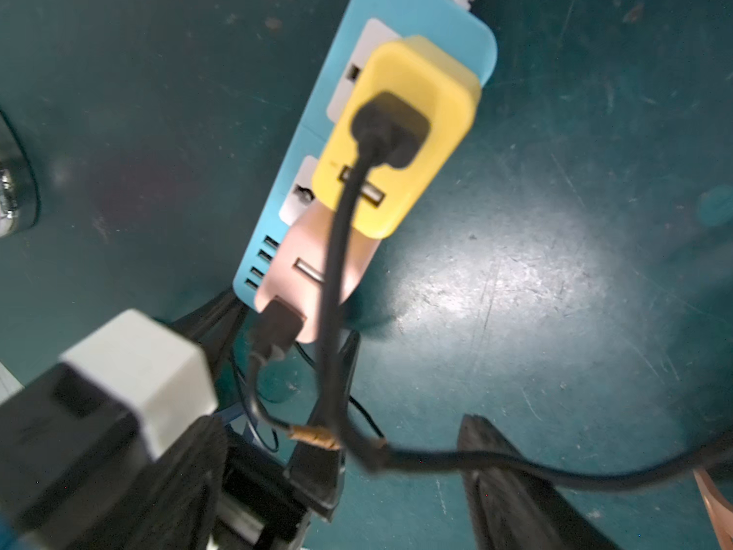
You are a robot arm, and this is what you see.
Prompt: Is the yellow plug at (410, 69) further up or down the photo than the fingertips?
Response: The yellow plug at (410, 69) is further up in the photo.

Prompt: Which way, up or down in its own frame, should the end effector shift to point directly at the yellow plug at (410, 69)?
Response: Shift up.

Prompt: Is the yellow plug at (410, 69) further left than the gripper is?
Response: no

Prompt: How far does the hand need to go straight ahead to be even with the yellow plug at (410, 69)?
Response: Around 3.3 cm to go.

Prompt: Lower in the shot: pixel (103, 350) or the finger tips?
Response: In the shot, the finger tips appear lower than pixel (103, 350).

